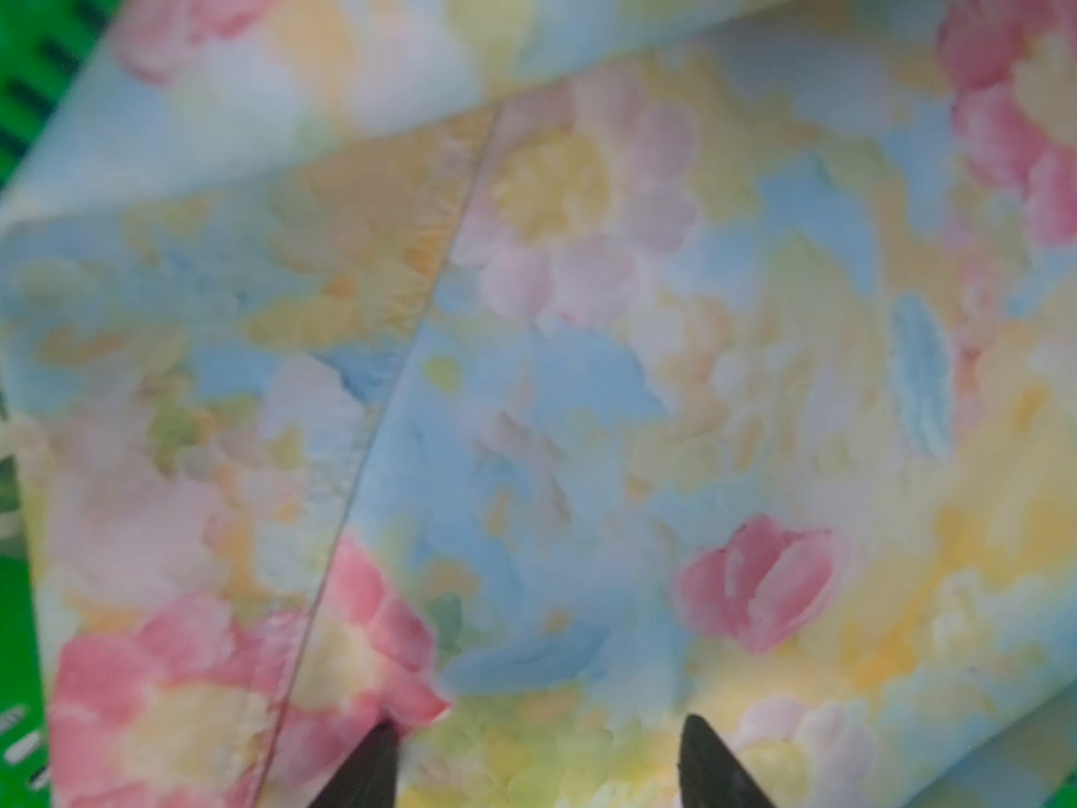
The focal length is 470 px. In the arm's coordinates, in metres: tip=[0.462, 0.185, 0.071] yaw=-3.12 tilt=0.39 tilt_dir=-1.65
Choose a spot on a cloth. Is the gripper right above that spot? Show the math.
Cloth: at (699, 372)
Where the gripper would land: (541, 709)
Offset right in the image ≈ 0.026 m
Offset up in the image ≈ 0.061 m
Image right, in the arm's axes = (cos(yaw), sin(yaw)) = (cos(-3.12), sin(-3.12)) = (-1.000, -0.022)
Image up, in the arm's axes = (-sin(yaw), cos(yaw)) = (0.022, -1.000)
Move = offset right * image right + offset up * image up = 0.026 * (-1.000, -0.022) + 0.061 * (0.022, -1.000) = (-0.025, -0.062) m
Goal = tip + move = (0.462, 0.185) + (-0.025, -0.062) = (0.437, 0.123) m
Distance to move = sqrt((-0.025)^2 + (-0.062)^2) = 0.067 m
Lined up (within 0.02 m)? 0.067 >= 0.02, so no
